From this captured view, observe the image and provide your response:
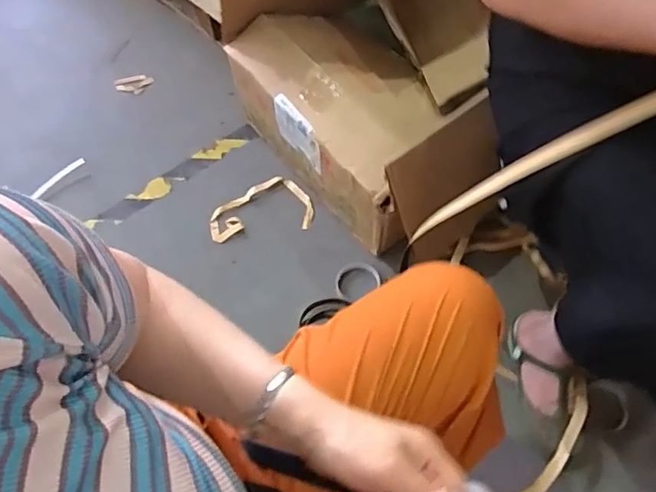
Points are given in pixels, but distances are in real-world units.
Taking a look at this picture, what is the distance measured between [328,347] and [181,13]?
3.838 ft

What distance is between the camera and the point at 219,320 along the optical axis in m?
0.410

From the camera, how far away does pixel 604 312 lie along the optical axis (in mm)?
601

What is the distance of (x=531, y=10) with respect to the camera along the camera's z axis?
55.1 cm

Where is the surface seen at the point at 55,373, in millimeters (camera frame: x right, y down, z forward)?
(-109, 51, 221)

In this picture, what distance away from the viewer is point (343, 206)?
102.3cm

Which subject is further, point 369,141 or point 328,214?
point 328,214

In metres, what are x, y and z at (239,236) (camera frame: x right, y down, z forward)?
(-0.172, -0.019, 1.074)

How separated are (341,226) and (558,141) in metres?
0.510

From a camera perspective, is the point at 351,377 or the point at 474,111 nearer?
the point at 351,377

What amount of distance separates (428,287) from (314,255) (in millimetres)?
489

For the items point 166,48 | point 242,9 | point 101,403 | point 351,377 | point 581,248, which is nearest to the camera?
point 101,403

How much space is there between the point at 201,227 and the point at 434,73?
544 millimetres

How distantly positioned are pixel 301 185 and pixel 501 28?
55.5 centimetres

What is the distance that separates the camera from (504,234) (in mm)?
1024

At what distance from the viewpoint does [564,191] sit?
0.606 meters

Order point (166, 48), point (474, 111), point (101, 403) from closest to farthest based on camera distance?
point (101, 403), point (474, 111), point (166, 48)

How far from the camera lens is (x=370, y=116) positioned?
908mm

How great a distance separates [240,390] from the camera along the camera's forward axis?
0.384 meters

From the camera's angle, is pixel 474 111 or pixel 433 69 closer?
pixel 474 111

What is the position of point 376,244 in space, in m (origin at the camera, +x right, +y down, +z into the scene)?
(0.092, -0.003, 1.029)

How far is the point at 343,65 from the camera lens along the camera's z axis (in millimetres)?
988

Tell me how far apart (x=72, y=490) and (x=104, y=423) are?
0.027 meters
